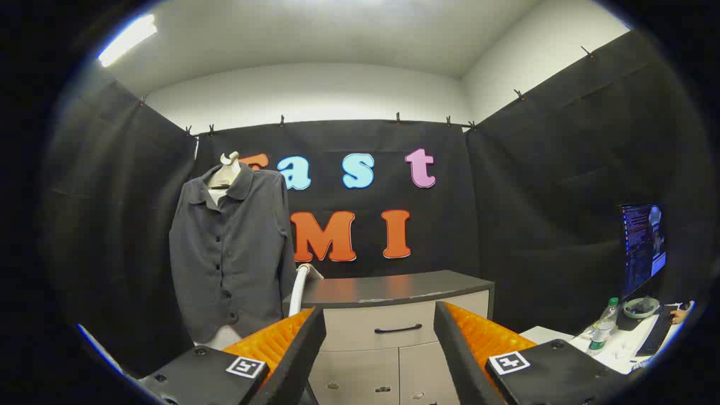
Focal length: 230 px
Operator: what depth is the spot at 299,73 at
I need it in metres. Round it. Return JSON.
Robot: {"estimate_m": 2.3}
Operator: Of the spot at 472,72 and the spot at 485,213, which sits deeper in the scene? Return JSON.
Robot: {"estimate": "spot at 472,72"}
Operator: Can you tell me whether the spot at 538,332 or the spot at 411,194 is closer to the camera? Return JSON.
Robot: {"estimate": "spot at 538,332"}
